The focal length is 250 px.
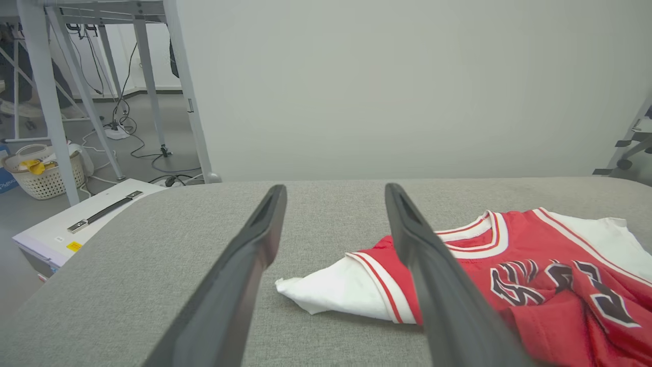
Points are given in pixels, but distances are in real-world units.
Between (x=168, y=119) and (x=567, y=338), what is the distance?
6.995ft

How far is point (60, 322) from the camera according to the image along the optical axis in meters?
0.212

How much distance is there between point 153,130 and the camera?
5.087 feet

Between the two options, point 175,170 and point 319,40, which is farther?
point 175,170

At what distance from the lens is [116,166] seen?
3.316 feet

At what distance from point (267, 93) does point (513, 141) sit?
0.628 meters

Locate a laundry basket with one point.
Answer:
(43, 171)

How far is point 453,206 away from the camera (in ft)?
1.228

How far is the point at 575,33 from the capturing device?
0.507m

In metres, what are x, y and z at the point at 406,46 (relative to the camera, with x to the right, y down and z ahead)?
(0.171, -0.276, 0.526)

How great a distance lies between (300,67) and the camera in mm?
550

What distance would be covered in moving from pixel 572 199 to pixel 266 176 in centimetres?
63.4

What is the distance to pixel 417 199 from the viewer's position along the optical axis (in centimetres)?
39.1

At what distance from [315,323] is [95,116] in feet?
3.995

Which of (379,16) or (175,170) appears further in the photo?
(175,170)

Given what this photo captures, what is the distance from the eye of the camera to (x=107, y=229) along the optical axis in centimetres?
33.9

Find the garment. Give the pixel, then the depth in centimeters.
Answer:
(510, 265), 22.3 centimeters

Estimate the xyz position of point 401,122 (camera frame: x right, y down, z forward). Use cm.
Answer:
(18.4, -13.0, 60.3)

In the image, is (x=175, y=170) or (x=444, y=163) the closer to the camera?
(x=444, y=163)
